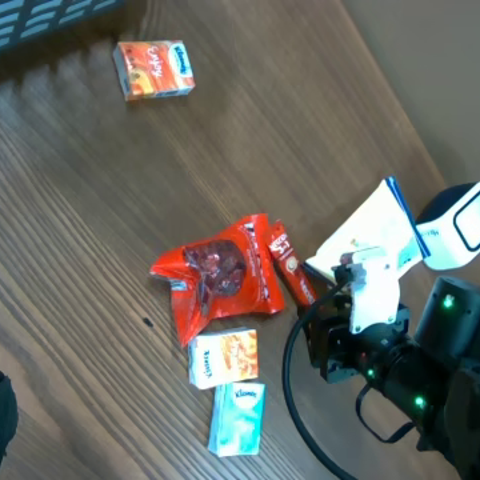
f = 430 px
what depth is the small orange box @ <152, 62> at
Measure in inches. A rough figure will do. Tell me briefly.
From the viewpoint of this photo, the small orange box @ <152, 62> is 17 in away.
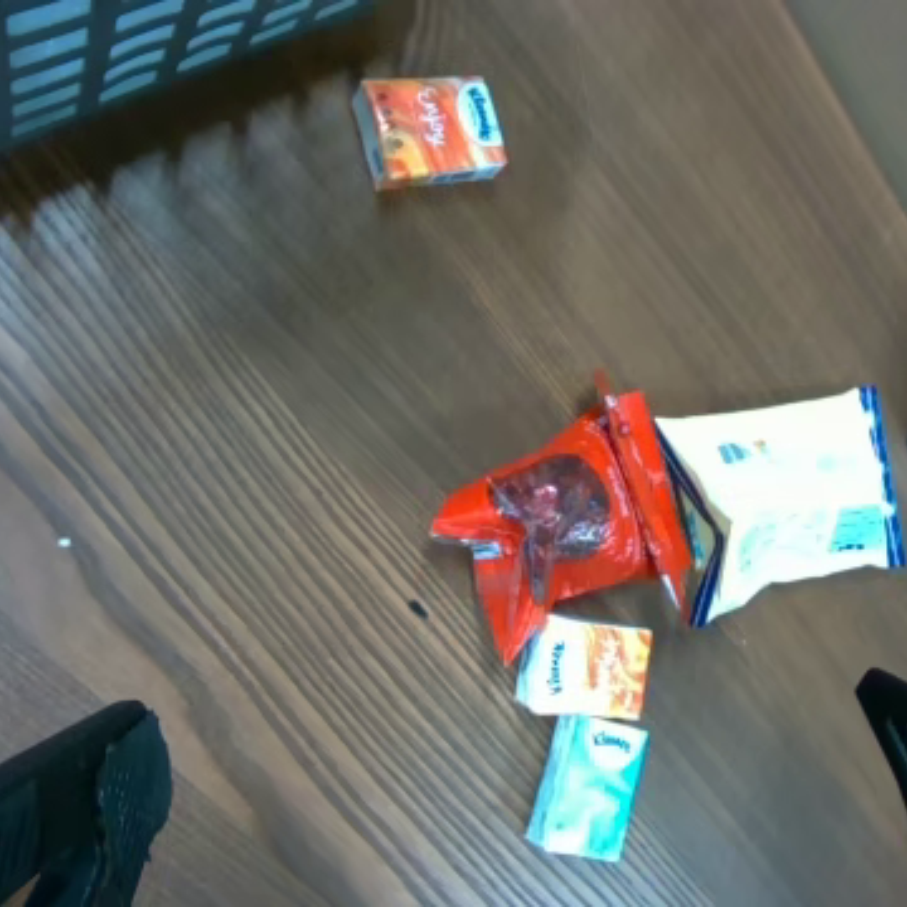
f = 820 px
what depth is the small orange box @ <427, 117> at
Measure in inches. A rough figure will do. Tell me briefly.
From the viewpoint of this photo, the small orange box @ <427, 117> is 17 in away.
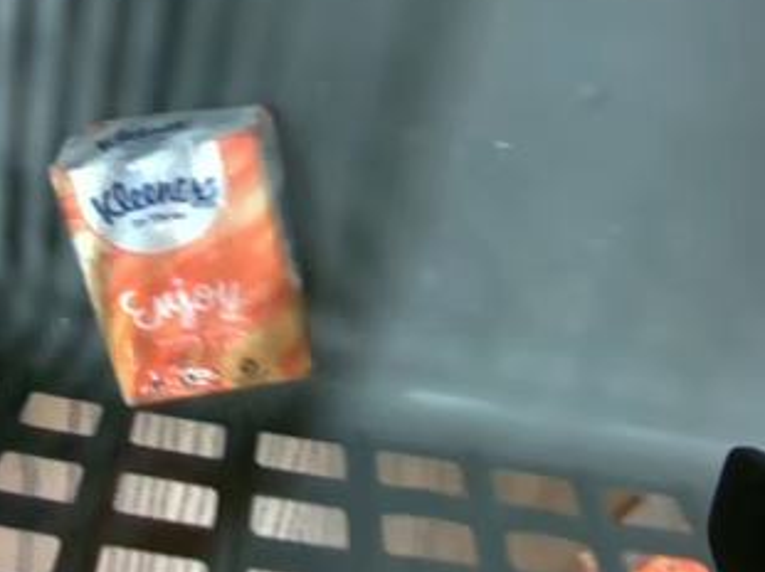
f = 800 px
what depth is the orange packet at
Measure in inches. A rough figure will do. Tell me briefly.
From the viewpoint of this photo, the orange packet is 8 in away.
